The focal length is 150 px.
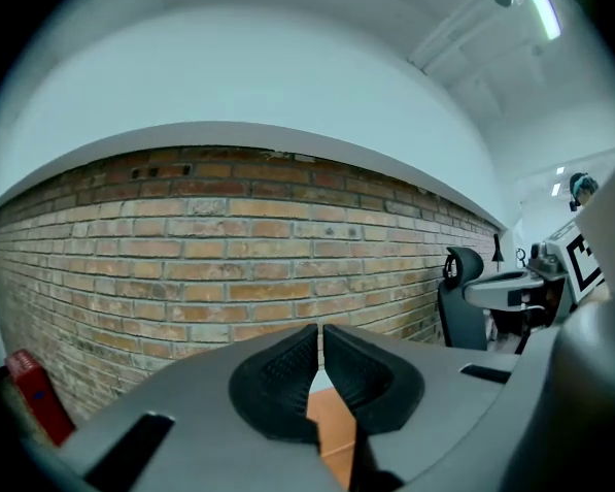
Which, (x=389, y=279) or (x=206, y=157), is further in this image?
(x=389, y=279)

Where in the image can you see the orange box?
(335,425)

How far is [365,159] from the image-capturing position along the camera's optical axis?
16.79 inches

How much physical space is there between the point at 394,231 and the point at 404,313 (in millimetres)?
338

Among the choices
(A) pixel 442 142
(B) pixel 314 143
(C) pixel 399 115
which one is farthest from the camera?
(A) pixel 442 142

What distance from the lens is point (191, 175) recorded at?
362 mm

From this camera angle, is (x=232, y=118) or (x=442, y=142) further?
(x=442, y=142)

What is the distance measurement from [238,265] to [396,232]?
55.6 centimetres

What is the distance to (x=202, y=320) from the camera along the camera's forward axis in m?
0.345

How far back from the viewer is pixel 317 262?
0.448 metres

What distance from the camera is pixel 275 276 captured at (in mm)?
411

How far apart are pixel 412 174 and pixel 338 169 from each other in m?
0.282

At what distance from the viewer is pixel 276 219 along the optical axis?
42.4cm

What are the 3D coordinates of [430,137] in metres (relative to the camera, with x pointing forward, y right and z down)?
(0.464, 0.503, -0.460)

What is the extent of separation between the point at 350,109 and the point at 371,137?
0.101 meters

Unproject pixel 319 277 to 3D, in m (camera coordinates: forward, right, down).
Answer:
(0.446, 0.036, 0.094)

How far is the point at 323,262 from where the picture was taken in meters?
0.453

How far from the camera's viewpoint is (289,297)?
0.416 meters
